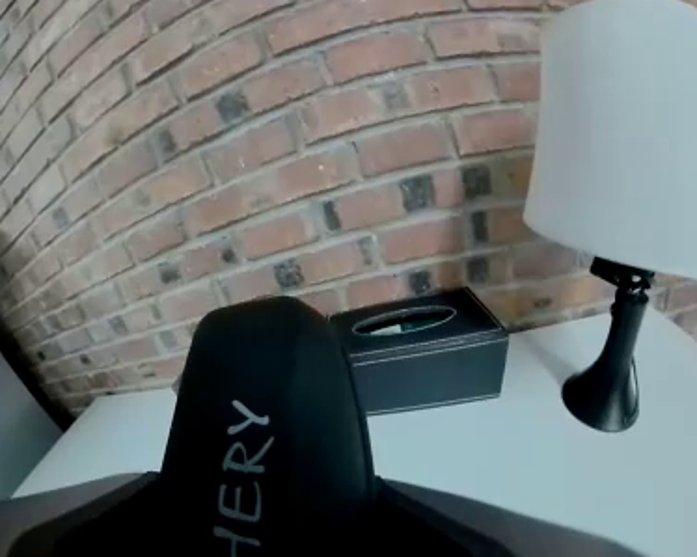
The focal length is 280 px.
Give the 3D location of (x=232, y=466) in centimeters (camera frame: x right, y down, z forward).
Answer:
(-3.4, 5.8, 6.9)

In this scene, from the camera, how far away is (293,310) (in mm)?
110

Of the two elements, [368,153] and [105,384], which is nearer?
[368,153]

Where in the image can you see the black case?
[252, 522]

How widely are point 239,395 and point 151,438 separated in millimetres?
447

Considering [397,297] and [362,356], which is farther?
[397,297]

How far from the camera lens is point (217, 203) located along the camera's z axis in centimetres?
36.5

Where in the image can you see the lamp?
[638, 129]

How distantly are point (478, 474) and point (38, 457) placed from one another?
3.281 ft

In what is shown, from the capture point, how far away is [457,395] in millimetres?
324

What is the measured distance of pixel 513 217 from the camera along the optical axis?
15.22 inches

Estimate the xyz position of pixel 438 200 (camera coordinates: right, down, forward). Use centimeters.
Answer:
(11.7, -10.1, 37.8)

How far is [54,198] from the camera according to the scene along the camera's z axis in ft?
1.085

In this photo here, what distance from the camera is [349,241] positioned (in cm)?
39.3

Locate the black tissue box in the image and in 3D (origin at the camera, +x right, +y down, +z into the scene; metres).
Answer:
[427,343], at (0.087, 0.067, 0.304)

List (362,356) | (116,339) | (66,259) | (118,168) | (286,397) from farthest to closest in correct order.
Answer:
1. (116,339)
2. (66,259)
3. (118,168)
4. (362,356)
5. (286,397)

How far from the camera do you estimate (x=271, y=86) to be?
0.321m

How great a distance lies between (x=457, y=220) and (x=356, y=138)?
164 mm

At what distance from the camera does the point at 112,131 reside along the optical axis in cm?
31.2

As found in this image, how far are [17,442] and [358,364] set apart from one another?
0.897m
